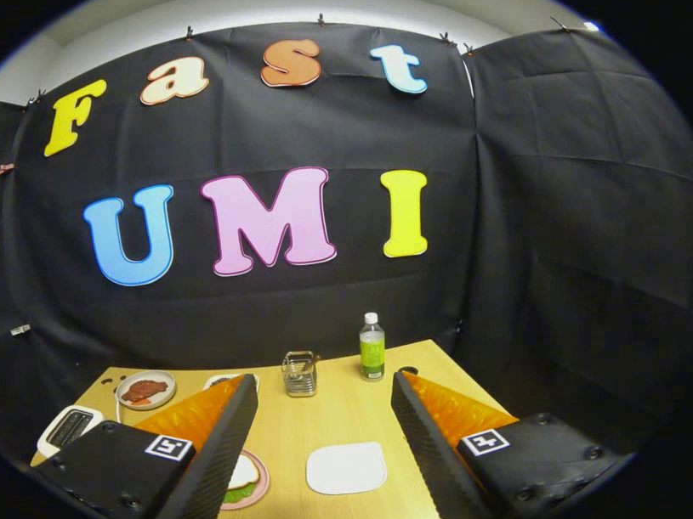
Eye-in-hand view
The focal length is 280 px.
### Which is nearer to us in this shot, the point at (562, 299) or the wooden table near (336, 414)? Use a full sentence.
Of the point at (562, 299) and the wooden table near (336, 414), nearest the camera position is the wooden table near (336, 414).

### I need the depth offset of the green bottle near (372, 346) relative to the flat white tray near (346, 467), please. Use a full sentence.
The distance from the camera to the green bottle near (372, 346) minus the distance to the flat white tray near (346, 467) comes out to 0.268 m.

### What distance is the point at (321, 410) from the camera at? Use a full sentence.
The camera is separated from the point at (321, 410) by 0.568 m.

